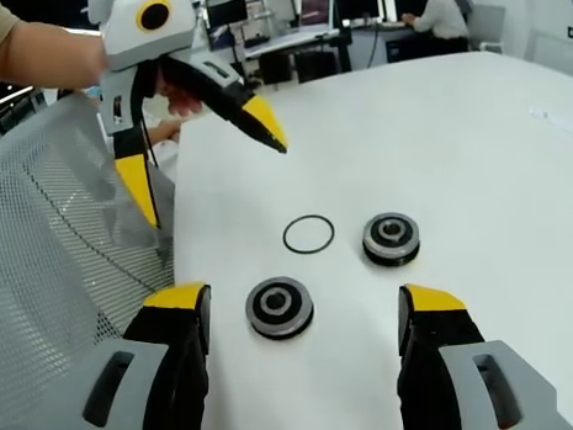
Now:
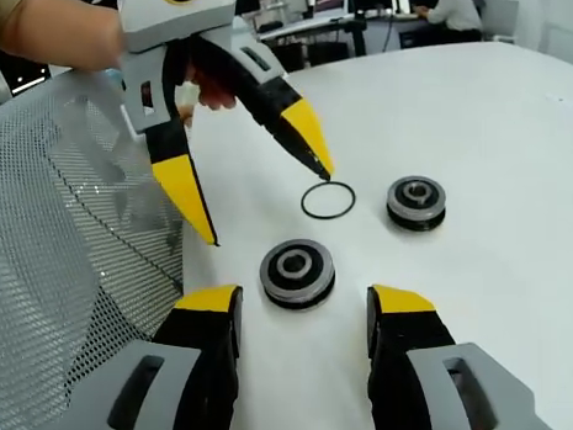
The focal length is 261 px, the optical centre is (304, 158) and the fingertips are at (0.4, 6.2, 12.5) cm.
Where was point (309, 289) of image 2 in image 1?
[290, 324]
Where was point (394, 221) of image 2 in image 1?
[370, 258]
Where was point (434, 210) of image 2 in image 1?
[408, 247]
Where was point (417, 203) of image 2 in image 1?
[391, 242]
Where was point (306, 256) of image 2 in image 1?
[286, 294]
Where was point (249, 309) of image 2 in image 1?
[237, 339]
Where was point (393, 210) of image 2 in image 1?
[369, 248]
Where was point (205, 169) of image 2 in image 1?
[185, 184]
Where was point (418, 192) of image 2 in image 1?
[392, 230]
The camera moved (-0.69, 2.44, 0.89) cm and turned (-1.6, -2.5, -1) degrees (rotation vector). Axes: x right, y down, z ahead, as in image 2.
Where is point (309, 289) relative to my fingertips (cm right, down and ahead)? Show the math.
Same point in image 1: (290, 324)
Lens distortion: too large to triangulate
Depth ≈ 12.3 cm
Right of the camera ≈ 0.3 cm
Down from the camera ≈ 6.8 cm
From the fingertips = (right, down, depth) − fingertips = (0.3, 6.8, 12.3) − (0.4, 6.2, 12.5) = (-0.1, 0.6, -0.2) cm
Between the fingers? yes
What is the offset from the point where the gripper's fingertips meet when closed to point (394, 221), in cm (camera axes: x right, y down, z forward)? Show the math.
Same point in image 1: (370, 258)
Lens distortion: too large to triangulate
Depth ≈ 16.5 cm
Right of the camera ≈ 6.1 cm
Down from the camera ≈ 4.2 cm
From the fingertips = (right, down, depth) − fingertips = (6.1, 4.2, 16.5) − (0.4, 6.2, 12.5) = (5.7, -2.0, 4.0) cm
Between the fingers? no
